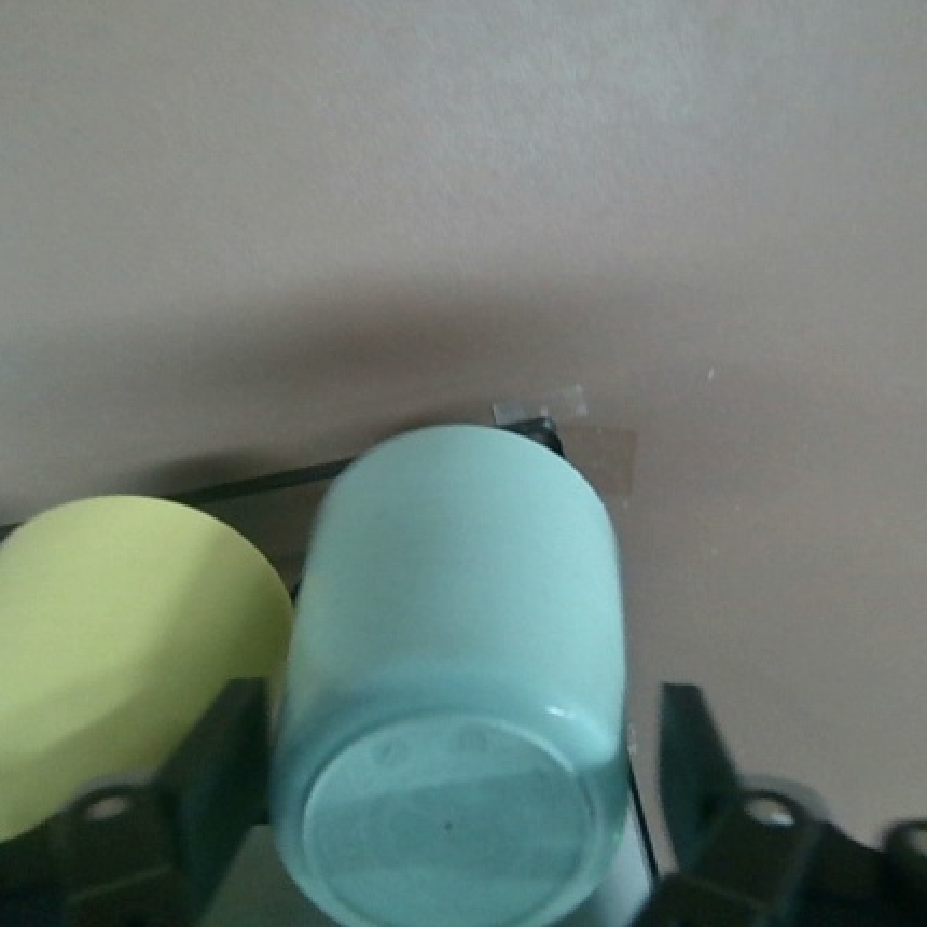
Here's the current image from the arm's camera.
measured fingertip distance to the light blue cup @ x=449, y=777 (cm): 3.3
